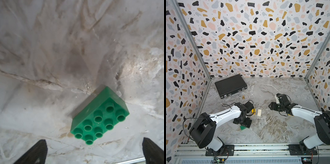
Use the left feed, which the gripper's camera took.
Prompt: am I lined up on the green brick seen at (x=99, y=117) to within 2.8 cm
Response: Yes

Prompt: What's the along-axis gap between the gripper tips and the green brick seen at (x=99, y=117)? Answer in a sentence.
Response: Moving straight along its axis, the tool tip reaches the level of the green brick seen at (x=99, y=117) after 2.1 cm.

